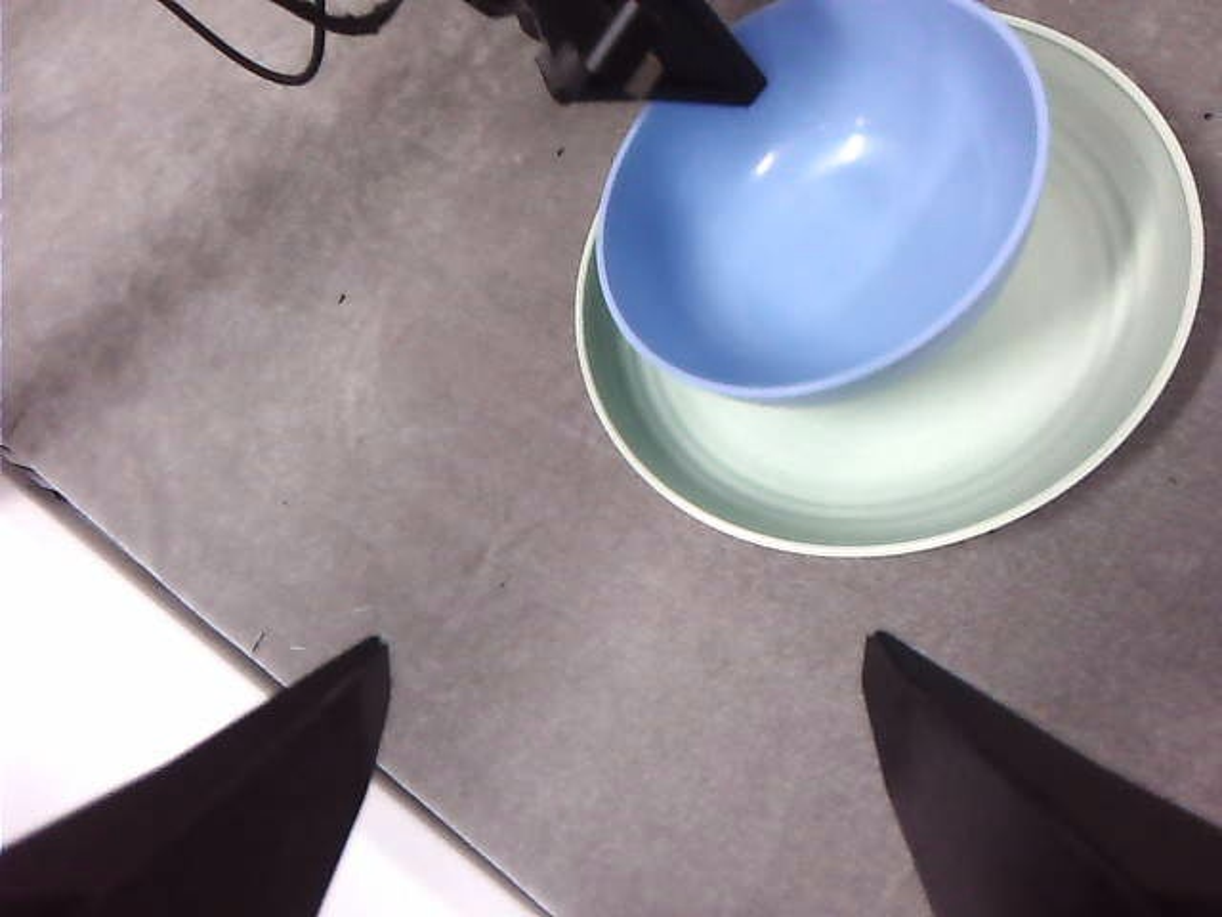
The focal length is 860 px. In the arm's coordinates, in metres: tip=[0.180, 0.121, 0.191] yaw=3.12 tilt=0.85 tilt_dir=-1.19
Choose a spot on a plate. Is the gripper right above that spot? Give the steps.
Plate: pixel (1014, 421)
Going straight down, the gripper lands at: (846, 745)
Gap right in the image ≈ 0.063 m
Gap up in the image ≈ 0.097 m
Image right, in the arm's axes = (cos(yaw), sin(yaw)) = (cos(3.12), sin(3.12)) = (-1.000, 0.022)
Image up, in the arm's axes = (-sin(yaw), cos(yaw)) = (-0.022, -1.000)
Move = gap right * image right + gap up * image up = 0.063 * (-1.000, 0.022) + 0.097 * (-0.022, -1.000) = (-0.065, -0.096) m
New position = tip + move = (0.180, 0.121) + (-0.065, -0.096) = (0.115, 0.025) m
Length of the move = sqrt((-0.065)^2 + (-0.096)^2) = 0.116 m
Lined up (within 0.02 m)? 0.116 >= 0.02, so no
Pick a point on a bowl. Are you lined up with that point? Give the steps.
Bowl: pixel (820, 191)
Going straight down, the gripper lands at: (846, 745)
Gap right in the image ≈ 0.012 m (measured in the arm's xy plane; from this camera angle, the point appears left of the landing spot)
Gap up in the image ≈ 0.184 m
Image right, in the arm's axes = (cos(yaw), sin(yaw)) = (cos(3.12), sin(3.12)) = (-1.000, 0.022)
Image up, in the arm's axes = (-sin(yaw), cos(yaw)) = (-0.022, -1.000)
Move = gap right * image right + gap up * image up = 0.012 * (-1.000, 0.022) + 0.184 * (-0.022, -1.000) = (-0.016, -0.184) m
New position = tip + move = (0.180, 0.121) + (-0.016, -0.184) = (0.164, -0.063) m
Length of the move = sqrt((-0.016)^2 + (-0.184)^2) = 0.185 m
Lined up (within 0.02 m)? 0.185 >= 0.02, so no
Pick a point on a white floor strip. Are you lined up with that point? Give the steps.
White floor strip: pixel (115, 652)
Going straight down, the gripper lands at: (846, 745)
Gap right in the image ≈ -0.314 m
Gap up in the image ≈ 0.042 m
Image right, in the arm's axes = (cos(yaw), sin(yaw)) = (cos(3.12), sin(3.12)) = (-1.000, 0.022)
Image up, in the arm's axes = (-sin(yaw), cos(yaw)) = (-0.022, -1.000)
Move = gap right * image right + gap up * image up = -0.314 * (-1.000, 0.022) + 0.042 * (-0.022, -1.000) = (0.313, -0.049) m
New position = tip + move = (0.180, 0.121) + (0.313, -0.049) = (0.493, 0.072) m
Length of the move = sqrt(0.313^2 + (-0.049)^2) = 0.317 m
Lined up (within 0.02 m)? 0.317 >= 0.02, so no
